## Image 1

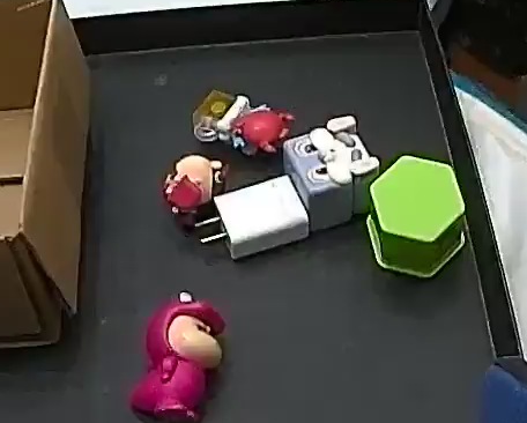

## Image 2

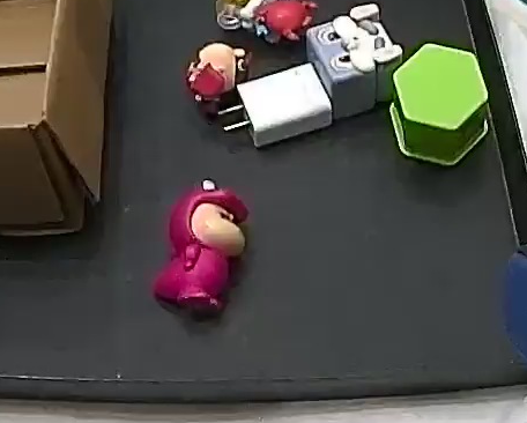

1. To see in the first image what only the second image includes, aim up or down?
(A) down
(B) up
A
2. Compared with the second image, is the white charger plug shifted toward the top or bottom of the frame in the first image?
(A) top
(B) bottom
B
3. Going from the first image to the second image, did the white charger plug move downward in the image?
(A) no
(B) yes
A
